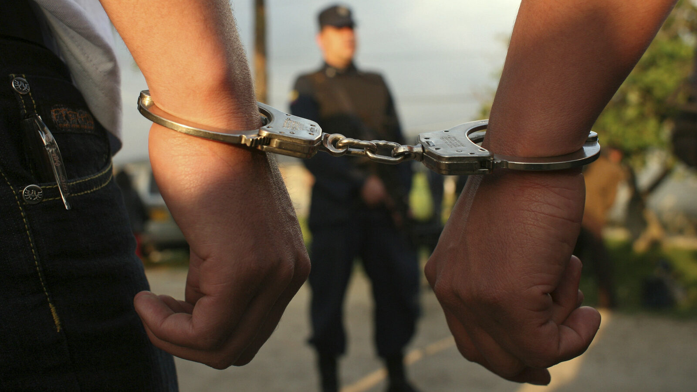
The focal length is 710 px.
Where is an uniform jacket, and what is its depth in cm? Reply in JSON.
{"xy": [353, 120], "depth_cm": 329.1}
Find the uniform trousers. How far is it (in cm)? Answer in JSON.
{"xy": [380, 271], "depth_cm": 310.1}
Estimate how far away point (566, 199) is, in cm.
116.8
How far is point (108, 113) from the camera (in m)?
1.32
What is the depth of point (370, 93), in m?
3.35
